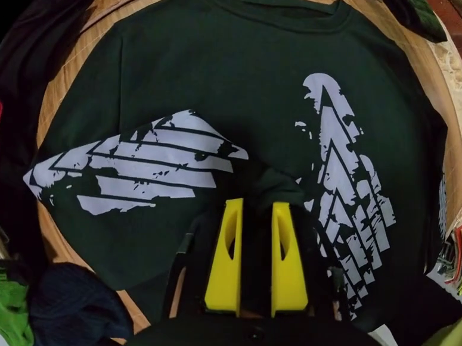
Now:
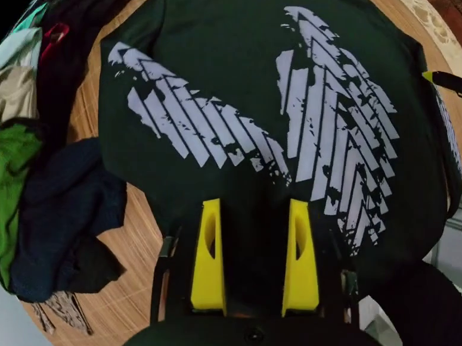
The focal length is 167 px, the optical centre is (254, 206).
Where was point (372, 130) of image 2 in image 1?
[365, 250]
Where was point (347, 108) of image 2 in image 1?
[346, 239]
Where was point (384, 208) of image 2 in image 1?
[357, 304]
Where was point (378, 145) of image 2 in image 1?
[366, 262]
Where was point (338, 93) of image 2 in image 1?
[341, 225]
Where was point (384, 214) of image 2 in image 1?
[357, 308]
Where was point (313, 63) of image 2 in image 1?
[322, 190]
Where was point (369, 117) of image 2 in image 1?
[366, 239]
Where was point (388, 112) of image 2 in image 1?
[389, 224]
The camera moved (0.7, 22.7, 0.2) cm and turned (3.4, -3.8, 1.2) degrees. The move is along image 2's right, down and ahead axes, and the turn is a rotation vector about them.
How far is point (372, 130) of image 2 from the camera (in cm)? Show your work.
In image 1: (365, 250)
Lens distortion: too large to triangulate
Depth ≈ 23.5 cm
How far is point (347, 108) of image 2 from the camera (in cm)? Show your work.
In image 1: (346, 239)
Lens distortion: too large to triangulate
Depth ≈ 22.5 cm
